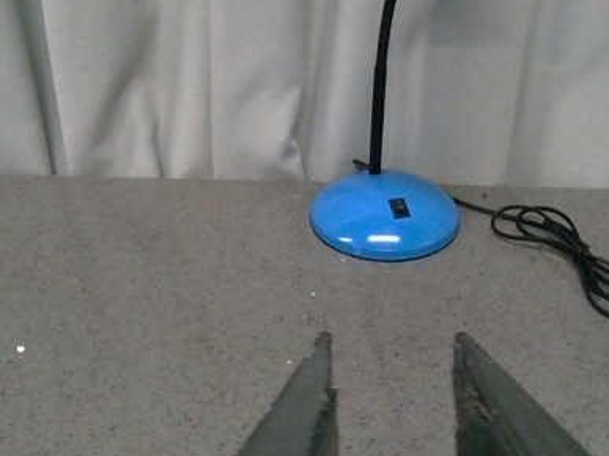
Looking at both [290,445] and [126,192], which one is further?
[126,192]

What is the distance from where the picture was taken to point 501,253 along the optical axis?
21.69 inches

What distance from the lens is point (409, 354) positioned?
44.9cm

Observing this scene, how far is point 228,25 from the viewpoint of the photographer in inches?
22.55

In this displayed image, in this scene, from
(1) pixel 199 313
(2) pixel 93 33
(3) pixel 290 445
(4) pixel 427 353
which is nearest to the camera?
(3) pixel 290 445

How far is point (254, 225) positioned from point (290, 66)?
15.7cm

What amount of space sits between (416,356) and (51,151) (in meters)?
0.465

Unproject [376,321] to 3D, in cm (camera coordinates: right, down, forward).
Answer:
(5.6, 7.1, 48.0)

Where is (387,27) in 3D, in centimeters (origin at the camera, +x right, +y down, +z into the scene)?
(7.2, -17.4, 53.5)

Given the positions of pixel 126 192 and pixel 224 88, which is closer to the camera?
pixel 224 88

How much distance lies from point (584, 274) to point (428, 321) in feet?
0.480

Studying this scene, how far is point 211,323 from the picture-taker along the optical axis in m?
0.481

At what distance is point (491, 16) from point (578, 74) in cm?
10.9

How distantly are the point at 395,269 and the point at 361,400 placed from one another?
15.0 cm

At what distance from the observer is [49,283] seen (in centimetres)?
52.7

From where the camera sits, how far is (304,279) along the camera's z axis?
526 millimetres

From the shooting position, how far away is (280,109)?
2.043 ft

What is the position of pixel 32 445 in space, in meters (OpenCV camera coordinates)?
(-0.166, 0.133, 0.390)

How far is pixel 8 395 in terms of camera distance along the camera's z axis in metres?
0.424

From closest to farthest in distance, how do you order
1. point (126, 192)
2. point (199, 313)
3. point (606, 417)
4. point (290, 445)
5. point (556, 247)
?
1. point (290, 445)
2. point (606, 417)
3. point (199, 313)
4. point (556, 247)
5. point (126, 192)

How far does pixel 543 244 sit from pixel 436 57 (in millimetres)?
201

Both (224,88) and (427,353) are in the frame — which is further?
(224,88)

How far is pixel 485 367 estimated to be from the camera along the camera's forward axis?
0.088 metres
